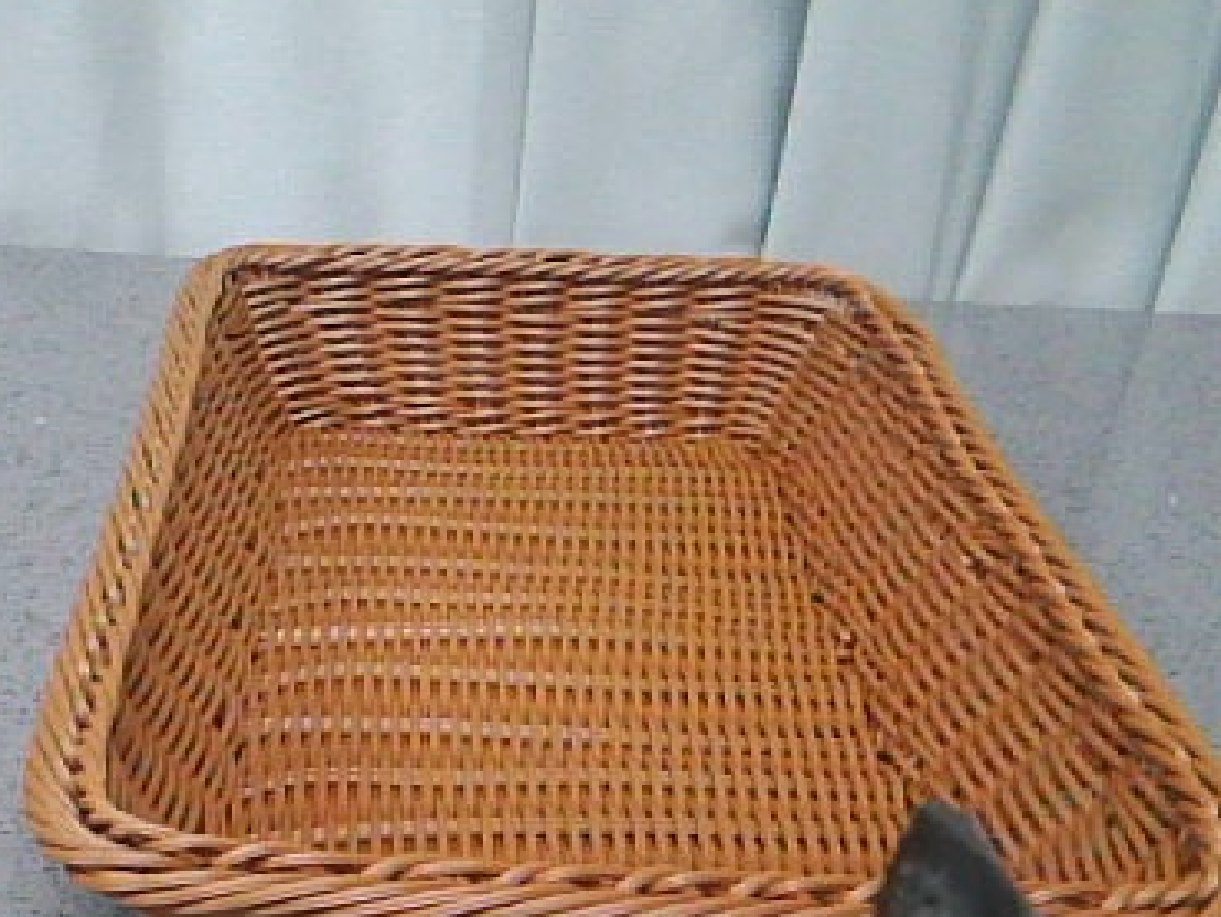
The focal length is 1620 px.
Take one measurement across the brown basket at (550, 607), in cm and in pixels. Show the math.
Actual size ≈ 24.2 cm
Edges: (67, 638), (1133, 638)
Apparent size = 1133 - 67 = 1066 px
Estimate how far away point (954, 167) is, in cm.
72.9
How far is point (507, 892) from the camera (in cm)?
28.9
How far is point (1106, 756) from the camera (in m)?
0.358
